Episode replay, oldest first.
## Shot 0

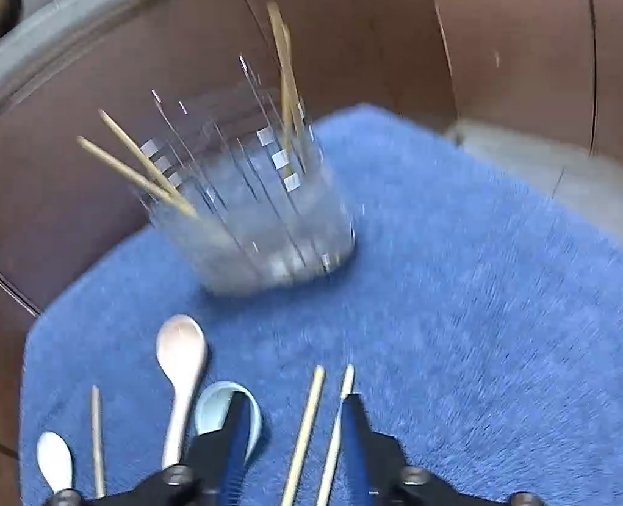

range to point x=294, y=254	28.7 centimeters
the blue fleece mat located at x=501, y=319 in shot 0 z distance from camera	23.1 centimeters
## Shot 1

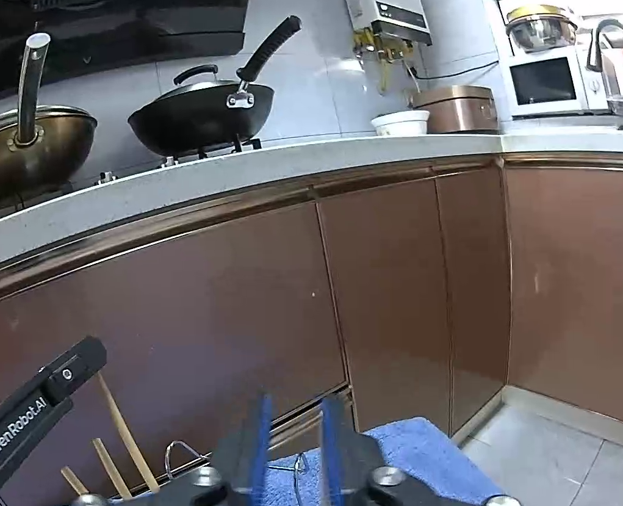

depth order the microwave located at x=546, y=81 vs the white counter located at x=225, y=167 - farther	the microwave
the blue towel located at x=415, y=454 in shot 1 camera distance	36.1 centimeters
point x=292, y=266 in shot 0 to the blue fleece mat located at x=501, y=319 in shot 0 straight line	16.2 centimeters
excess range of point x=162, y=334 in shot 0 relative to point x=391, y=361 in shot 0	5.5 centimeters
